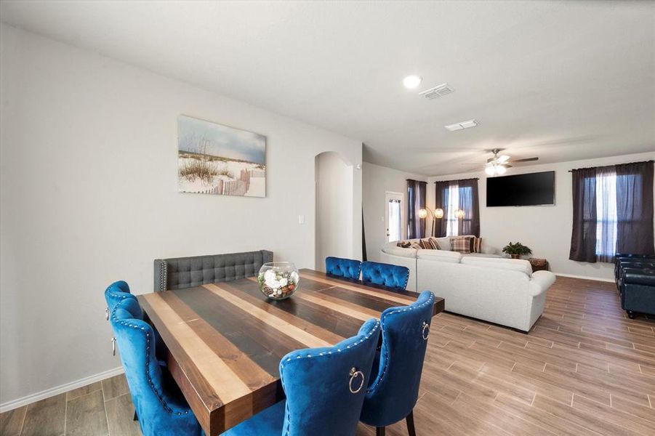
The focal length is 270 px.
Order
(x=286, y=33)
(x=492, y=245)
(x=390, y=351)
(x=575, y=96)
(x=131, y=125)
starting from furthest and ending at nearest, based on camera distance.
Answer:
(x=492, y=245), (x=575, y=96), (x=131, y=125), (x=286, y=33), (x=390, y=351)

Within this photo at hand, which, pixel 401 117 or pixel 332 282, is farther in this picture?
pixel 401 117

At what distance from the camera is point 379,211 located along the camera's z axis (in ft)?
23.6

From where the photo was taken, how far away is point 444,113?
3.53 meters

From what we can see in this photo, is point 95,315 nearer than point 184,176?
Yes

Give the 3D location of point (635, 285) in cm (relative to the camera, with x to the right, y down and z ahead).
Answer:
(400, 88, 347)

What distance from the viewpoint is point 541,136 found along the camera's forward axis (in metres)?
4.42

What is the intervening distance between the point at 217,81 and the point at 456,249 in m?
6.52

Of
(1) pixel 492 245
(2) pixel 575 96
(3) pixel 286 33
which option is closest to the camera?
(3) pixel 286 33

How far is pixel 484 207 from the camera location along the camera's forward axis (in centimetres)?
760

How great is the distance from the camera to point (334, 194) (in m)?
5.37

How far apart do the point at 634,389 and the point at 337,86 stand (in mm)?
3723

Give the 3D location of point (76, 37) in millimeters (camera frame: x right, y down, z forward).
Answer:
(-1983, -1428, 2115)

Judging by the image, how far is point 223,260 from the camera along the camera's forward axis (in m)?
2.86

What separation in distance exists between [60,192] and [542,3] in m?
3.75

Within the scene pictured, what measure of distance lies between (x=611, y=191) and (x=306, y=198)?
21.8 ft

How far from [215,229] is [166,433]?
2.15 metres

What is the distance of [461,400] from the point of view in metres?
2.04

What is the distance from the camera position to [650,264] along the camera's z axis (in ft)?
14.1

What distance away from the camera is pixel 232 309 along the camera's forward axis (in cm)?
165

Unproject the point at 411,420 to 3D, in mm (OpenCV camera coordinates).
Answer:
(490, 1176, 1554)

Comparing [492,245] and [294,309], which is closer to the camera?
[294,309]

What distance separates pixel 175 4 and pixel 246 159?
1.64 m
